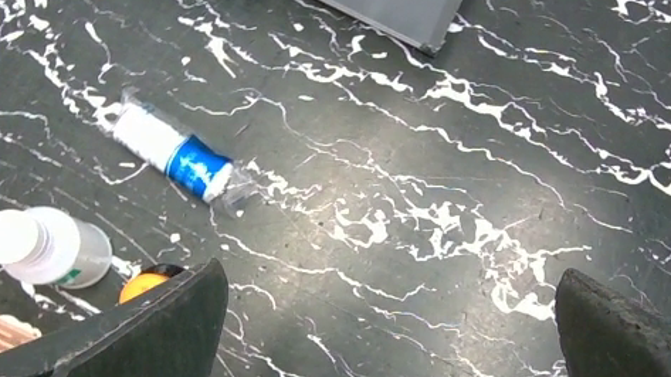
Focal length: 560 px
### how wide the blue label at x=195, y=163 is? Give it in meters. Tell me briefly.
The breadth of the blue label at x=195, y=163 is about 0.030 meters.

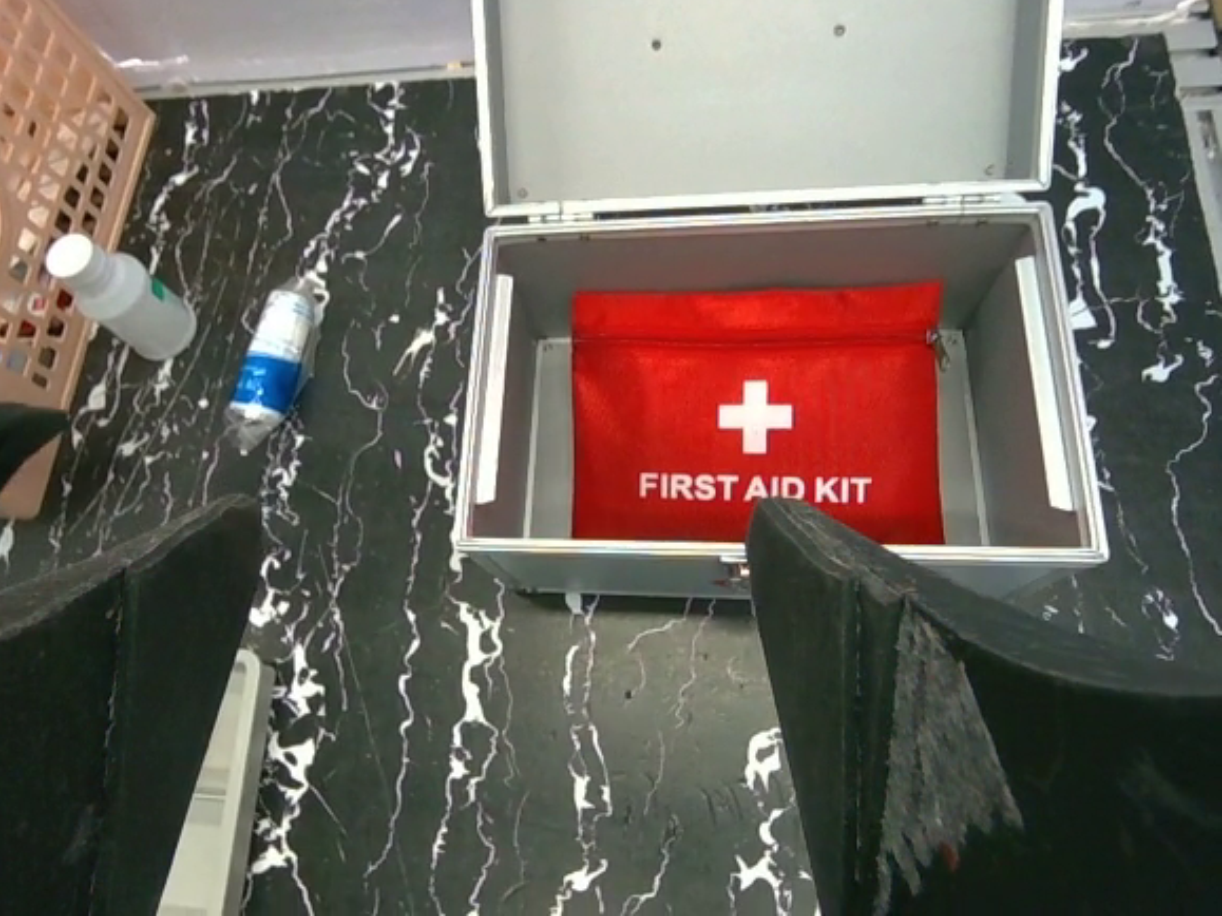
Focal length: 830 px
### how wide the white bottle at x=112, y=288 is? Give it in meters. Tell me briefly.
The breadth of the white bottle at x=112, y=288 is about 0.043 meters.

